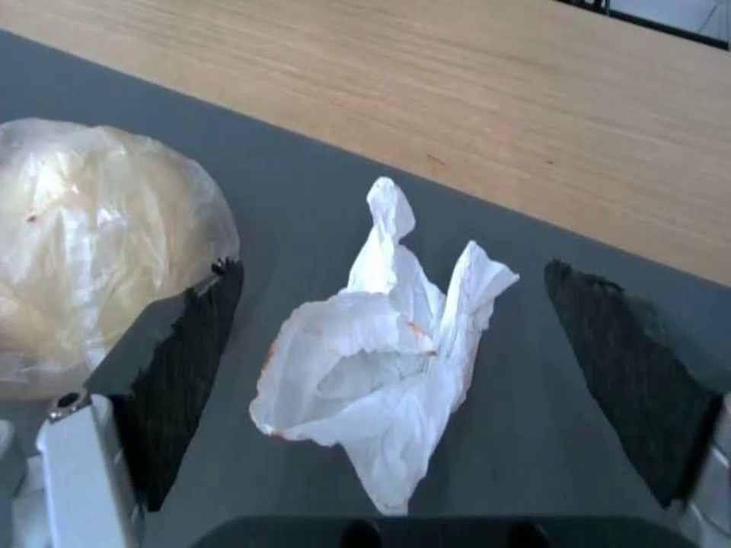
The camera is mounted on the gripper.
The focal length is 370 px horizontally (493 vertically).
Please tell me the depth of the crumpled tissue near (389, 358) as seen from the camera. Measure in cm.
12.3 centimetres.

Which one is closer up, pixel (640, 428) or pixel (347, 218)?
Pixel (640, 428).

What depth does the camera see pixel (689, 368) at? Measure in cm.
7.5 centimetres.

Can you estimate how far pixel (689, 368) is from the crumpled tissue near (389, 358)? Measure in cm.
7.6 centimetres.

